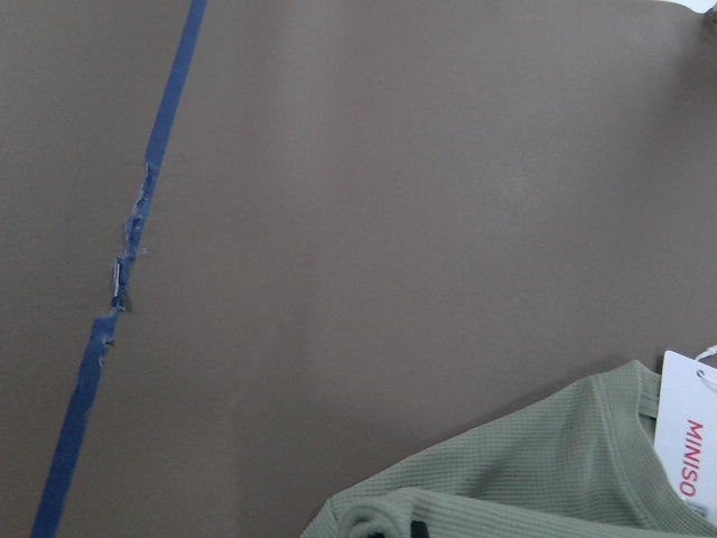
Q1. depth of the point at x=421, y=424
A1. approx. 24.7 cm

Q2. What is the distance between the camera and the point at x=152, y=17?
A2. approx. 32.8 cm

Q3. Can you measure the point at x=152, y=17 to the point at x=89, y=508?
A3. approx. 28.3 cm

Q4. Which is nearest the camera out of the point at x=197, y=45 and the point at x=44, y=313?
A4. the point at x=44, y=313

